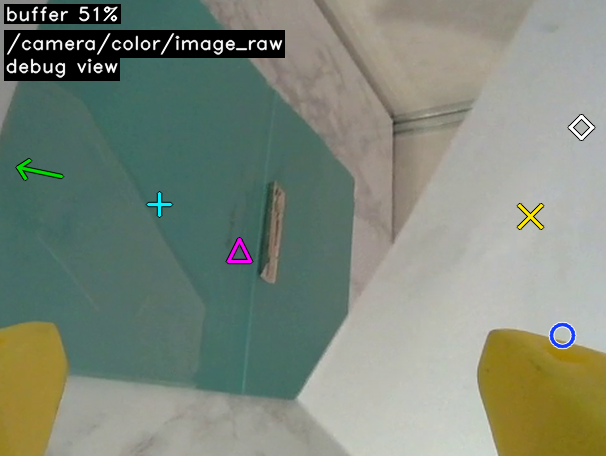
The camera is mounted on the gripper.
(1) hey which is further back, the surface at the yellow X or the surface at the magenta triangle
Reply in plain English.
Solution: Probably the surface at the magenta triangle.
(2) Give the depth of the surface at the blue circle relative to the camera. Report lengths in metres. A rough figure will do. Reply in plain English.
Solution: 0.22 metres.
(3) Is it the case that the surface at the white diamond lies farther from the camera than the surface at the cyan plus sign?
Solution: Nope.
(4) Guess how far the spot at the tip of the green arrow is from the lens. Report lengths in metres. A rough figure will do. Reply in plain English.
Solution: It's roughly 0.25 metres from the lens.
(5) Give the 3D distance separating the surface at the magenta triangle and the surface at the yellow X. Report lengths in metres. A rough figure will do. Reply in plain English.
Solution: approx 0.26 metres
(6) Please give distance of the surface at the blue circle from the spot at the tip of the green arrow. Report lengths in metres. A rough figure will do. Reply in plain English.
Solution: Estimated: 0.28 metres.
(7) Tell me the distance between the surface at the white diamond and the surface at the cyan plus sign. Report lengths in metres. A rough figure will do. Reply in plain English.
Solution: It comes to 0.26 metres.
